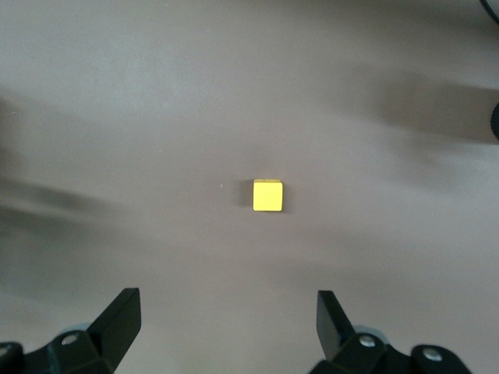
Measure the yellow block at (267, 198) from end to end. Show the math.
Actual size: about 5.6 cm
Opposite edges: (267, 179), (267, 211)
Size in the image = 211 - 179 = 32 px
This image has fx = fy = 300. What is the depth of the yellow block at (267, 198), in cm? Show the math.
Distance = focal length * actual size / size in the image = 300 * 5.6 / 32 = 52.5 cm
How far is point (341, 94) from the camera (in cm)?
54.4
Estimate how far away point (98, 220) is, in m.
0.584
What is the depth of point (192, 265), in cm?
59.3
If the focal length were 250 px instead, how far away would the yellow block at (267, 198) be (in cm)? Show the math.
Distance = focal length * actual size / size in the image = 250 * 5.6 / 32 = 43.8 cm
